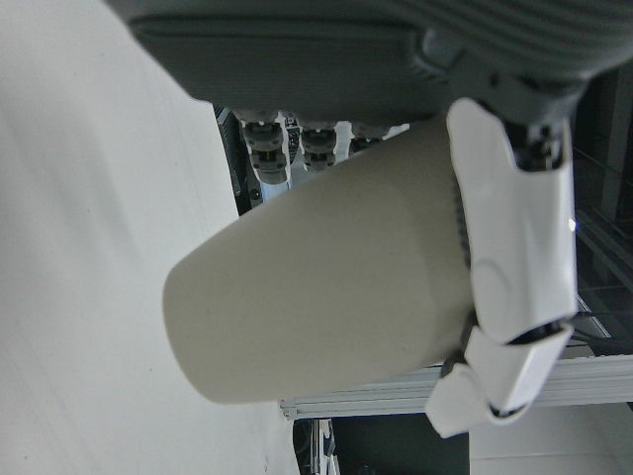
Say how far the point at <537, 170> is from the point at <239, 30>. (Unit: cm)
5.3 centimeters
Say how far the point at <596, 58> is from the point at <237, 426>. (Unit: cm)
53.1 centimeters
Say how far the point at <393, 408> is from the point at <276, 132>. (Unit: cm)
61.1 centimeters
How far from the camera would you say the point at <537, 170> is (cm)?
7.4 centimeters
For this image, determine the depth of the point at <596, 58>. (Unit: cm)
6.1 centimeters
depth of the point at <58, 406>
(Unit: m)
0.249 meters
